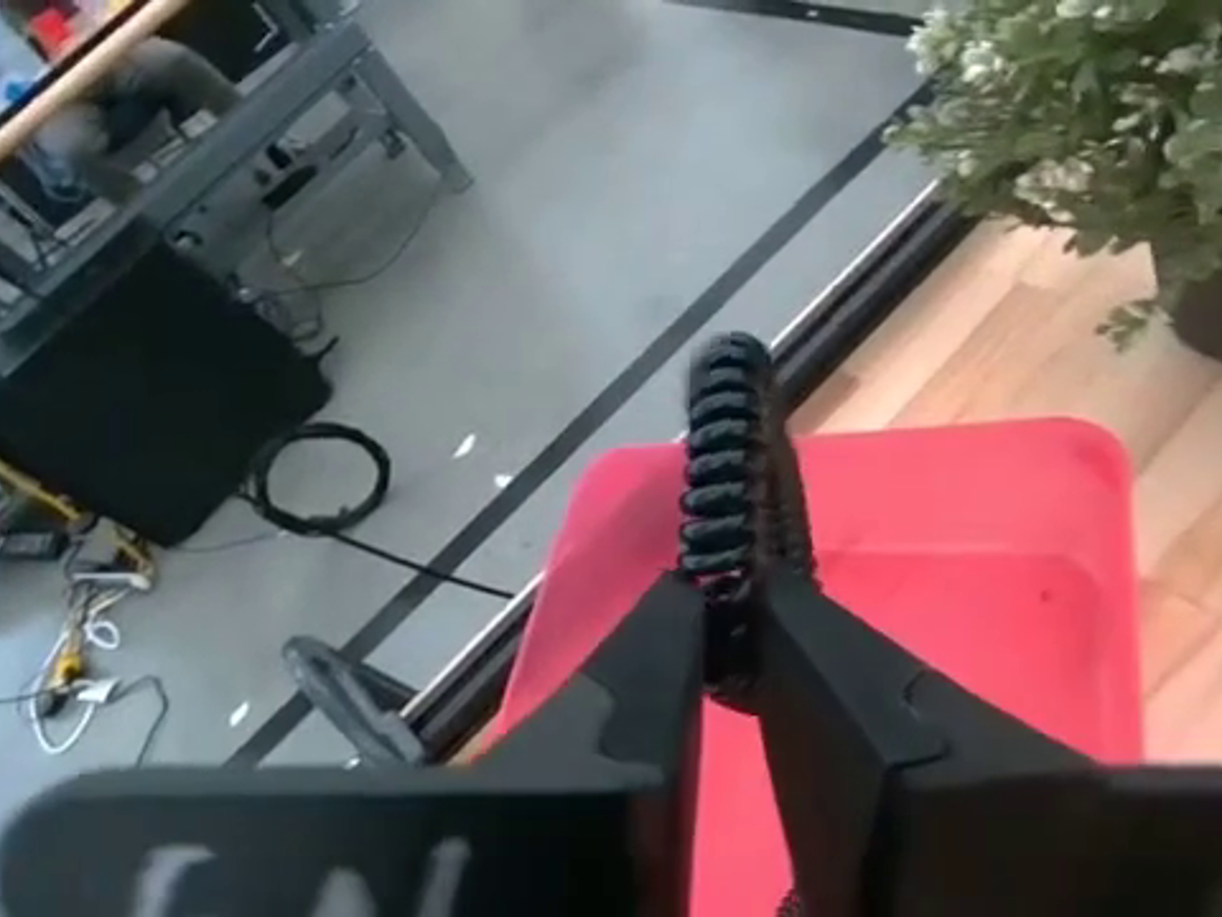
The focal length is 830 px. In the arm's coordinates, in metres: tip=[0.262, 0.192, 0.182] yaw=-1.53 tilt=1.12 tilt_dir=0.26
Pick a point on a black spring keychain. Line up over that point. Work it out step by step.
Black spring keychain: pixel (724, 497)
Where the gripper would land: (732, 610)
Offset right in the picture ~ 0.004 m
Offset up in the picture ~ 0.006 m
Picture right, in the arm's axes = (cos(yaw), sin(yaw)) = (cos(-1.53), sin(-1.53)) = (0.041, -0.999)
Picture up, in the arm's axes = (-sin(yaw), cos(yaw)) = (0.999, 0.041)
Move = offset right * picture right + offset up * picture up = 0.004 * (0.041, -0.999) + 0.006 * (0.999, 0.041) = (0.006, -0.004) m
New position = tip + move = (0.262, 0.192) + (0.006, -0.004) = (0.268, 0.188) m
Length of the move = sqrt(0.006**2 + (-0.004)**2) = 0.007 m
Lined up before moving (within 0.02 m)? 0.007 < 0.02, so yes
